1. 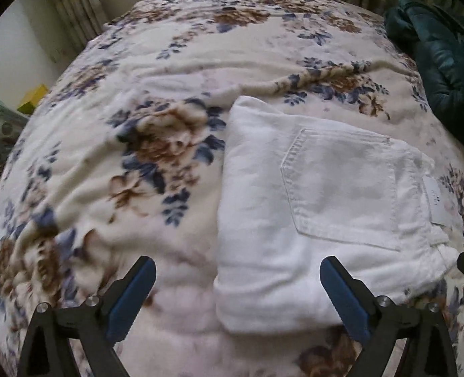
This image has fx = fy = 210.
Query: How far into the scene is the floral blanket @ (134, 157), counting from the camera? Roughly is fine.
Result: 209mm
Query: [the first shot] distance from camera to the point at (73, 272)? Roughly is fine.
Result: 158mm
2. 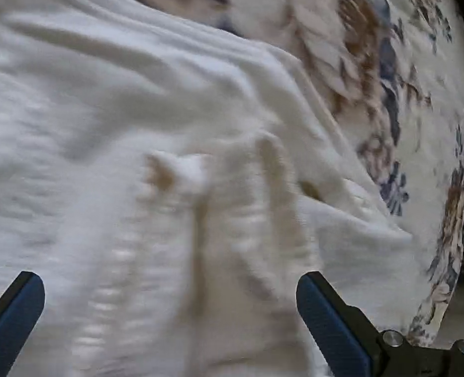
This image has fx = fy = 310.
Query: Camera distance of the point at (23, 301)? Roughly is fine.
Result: 78mm
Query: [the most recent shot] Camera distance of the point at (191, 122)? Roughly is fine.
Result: 158mm
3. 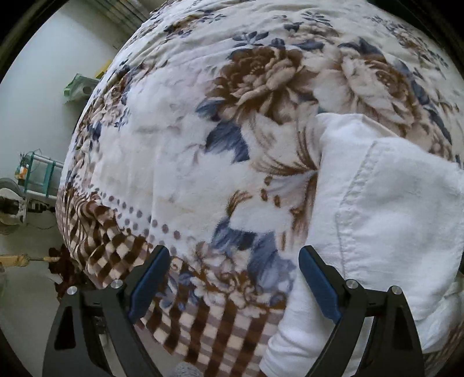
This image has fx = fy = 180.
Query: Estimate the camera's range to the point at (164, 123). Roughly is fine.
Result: 217mm
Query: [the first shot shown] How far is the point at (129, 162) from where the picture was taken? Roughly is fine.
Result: 207mm
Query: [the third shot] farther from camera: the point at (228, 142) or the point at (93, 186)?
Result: the point at (93, 186)
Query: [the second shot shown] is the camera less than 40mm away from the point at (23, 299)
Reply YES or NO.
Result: NO
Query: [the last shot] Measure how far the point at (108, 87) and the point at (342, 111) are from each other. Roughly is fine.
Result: 550mm
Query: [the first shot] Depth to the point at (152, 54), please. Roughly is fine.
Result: 317mm
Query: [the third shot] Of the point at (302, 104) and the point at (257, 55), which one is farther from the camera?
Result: the point at (257, 55)
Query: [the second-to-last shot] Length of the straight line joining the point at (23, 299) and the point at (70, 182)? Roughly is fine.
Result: 66mm
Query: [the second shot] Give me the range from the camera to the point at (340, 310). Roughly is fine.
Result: 88mm
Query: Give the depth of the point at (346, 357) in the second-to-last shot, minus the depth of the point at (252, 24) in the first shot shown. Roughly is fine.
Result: -289mm
